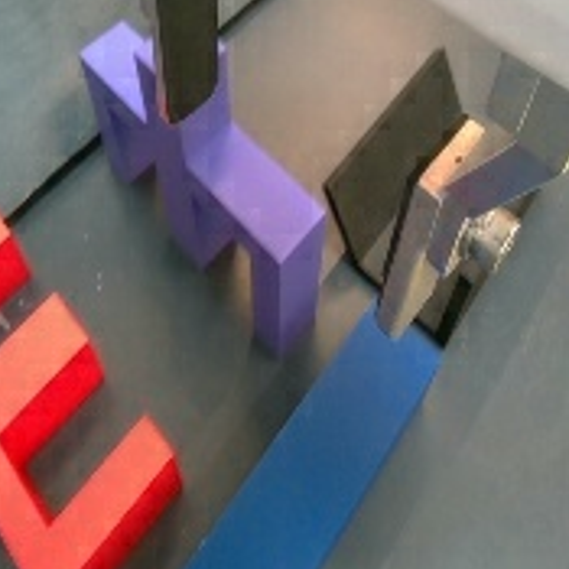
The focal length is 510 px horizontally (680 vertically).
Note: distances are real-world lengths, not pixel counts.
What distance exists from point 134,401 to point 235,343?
0.190 feet

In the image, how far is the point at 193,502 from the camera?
23.9 cm

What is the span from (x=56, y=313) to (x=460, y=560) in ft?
0.69

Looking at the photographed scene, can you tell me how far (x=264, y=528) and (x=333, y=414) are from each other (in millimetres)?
47

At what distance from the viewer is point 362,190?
11.51 inches

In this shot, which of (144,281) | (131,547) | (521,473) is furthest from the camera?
(144,281)

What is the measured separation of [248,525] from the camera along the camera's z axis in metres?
0.20

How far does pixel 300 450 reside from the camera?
0.703 feet

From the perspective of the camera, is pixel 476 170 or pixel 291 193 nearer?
pixel 476 170

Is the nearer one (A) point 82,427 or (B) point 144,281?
(A) point 82,427

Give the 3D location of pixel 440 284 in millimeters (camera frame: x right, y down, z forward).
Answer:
(87, 0, 292)

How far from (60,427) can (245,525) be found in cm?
11.3

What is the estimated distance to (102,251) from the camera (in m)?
0.30

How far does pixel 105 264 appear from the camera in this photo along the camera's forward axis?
296mm

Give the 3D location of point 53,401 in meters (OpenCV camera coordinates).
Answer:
(-0.112, 0.043, 0.240)

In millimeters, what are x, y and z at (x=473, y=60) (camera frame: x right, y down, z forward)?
(139, -125, 386)

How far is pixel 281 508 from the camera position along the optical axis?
203 mm

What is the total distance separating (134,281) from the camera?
29.2 cm

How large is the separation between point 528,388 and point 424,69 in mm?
154

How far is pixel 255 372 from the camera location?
0.27m

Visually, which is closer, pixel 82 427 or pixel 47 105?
pixel 82 427

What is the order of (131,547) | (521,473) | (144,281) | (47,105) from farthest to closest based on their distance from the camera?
(47,105) > (144,281) > (521,473) > (131,547)

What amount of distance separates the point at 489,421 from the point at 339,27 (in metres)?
0.25
